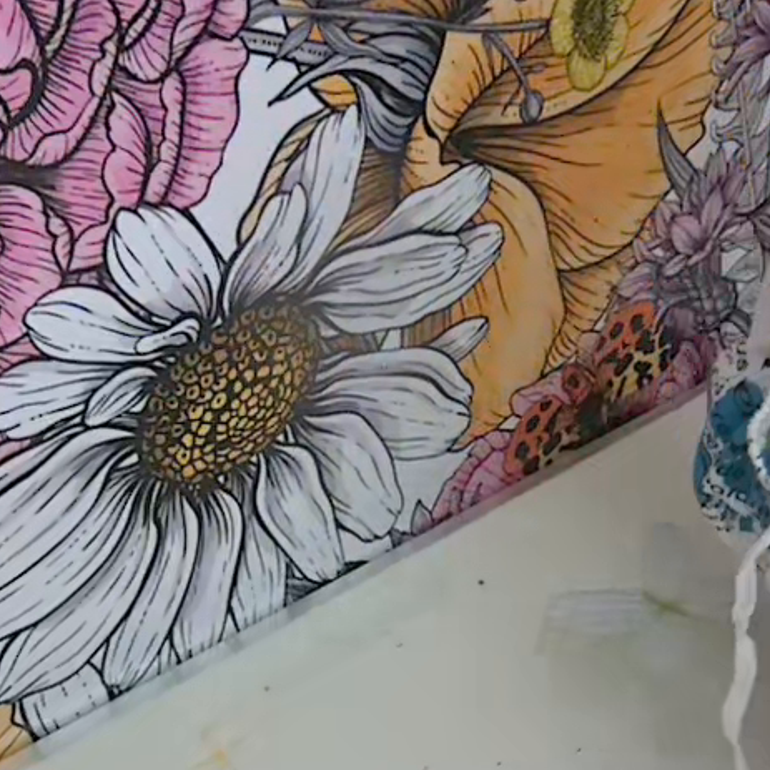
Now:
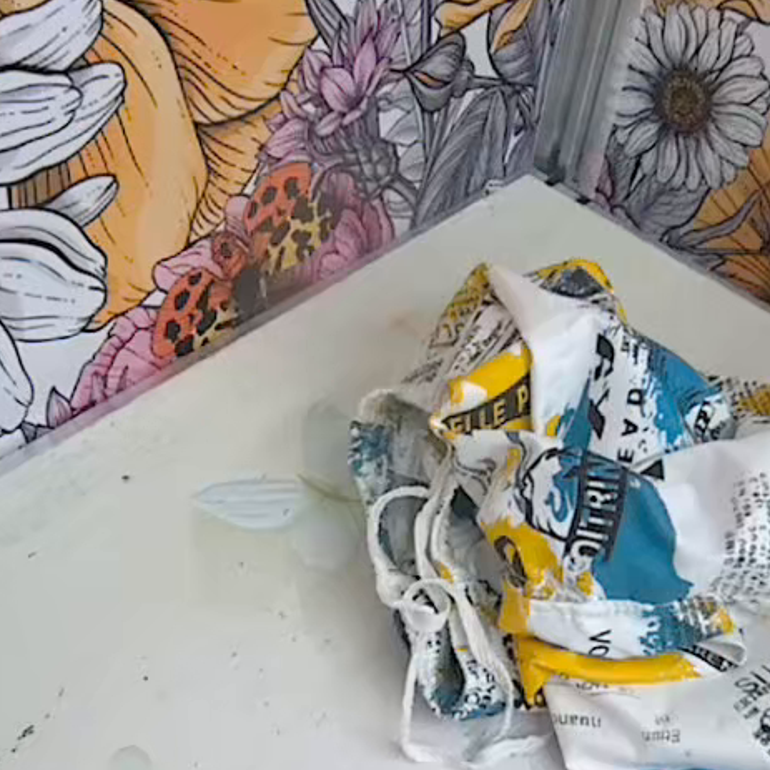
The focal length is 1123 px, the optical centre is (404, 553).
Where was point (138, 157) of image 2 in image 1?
[508, 301]
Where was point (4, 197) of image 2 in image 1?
[398, 337]
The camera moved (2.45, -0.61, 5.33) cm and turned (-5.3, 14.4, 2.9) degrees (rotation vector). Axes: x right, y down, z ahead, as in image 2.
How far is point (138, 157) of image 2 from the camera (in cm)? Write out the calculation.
Match in image 1: (508, 301)
Lens distortion: small, but non-square pixels can throw off triangulation
Depth by eye ~ 55.5 cm
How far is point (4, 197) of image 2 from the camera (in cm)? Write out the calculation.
Match in image 1: (398, 337)
Lens distortion: small, but non-square pixels can throw off triangulation
Depth by eye ~ 50.7 cm
